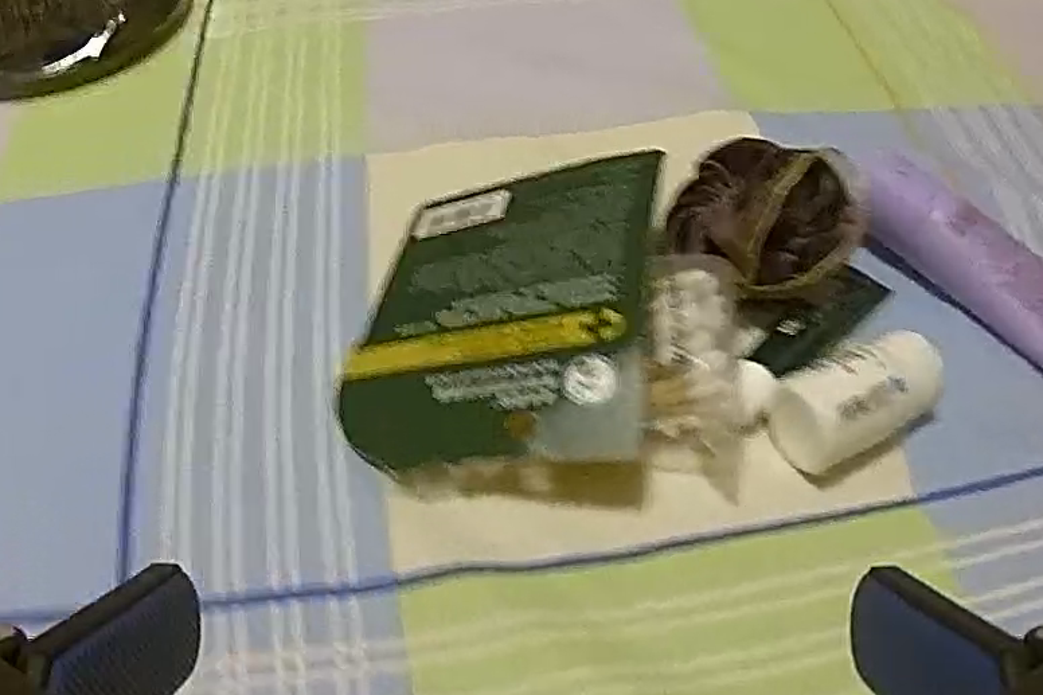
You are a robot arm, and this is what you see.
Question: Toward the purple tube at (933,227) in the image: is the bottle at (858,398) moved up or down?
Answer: Up.

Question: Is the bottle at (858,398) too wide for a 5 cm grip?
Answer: Nope.

